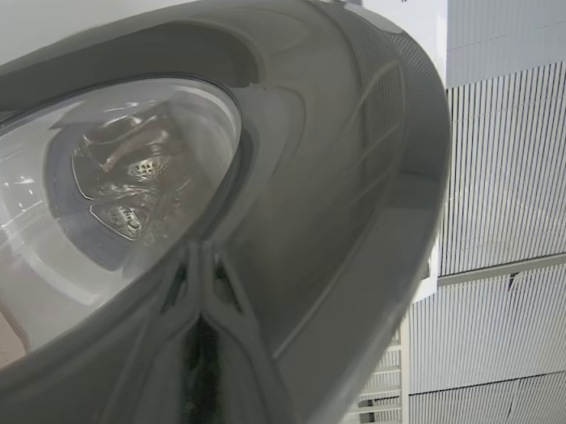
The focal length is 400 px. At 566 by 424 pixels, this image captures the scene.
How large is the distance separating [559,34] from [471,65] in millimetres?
282

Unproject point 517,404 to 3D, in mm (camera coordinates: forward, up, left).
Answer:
(2711, -1209, -1456)

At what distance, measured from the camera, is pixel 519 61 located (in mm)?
1479

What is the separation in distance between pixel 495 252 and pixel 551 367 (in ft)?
3.440

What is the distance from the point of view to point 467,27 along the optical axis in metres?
1.396

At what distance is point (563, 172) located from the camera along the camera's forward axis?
1797mm

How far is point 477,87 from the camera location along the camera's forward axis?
5.086 feet

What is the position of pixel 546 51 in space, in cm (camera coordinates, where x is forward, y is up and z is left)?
(147.5, 53.9, -87.2)

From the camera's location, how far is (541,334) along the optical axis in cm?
236.1

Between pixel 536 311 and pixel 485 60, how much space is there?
1434 millimetres

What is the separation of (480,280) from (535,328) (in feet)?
1.772

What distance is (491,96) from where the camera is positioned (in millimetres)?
1574

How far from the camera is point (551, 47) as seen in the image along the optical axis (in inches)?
57.83

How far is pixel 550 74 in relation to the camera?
1.551 m

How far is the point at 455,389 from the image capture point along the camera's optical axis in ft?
8.446

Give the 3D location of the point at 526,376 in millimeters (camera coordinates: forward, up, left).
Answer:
(2560, -973, -1417)
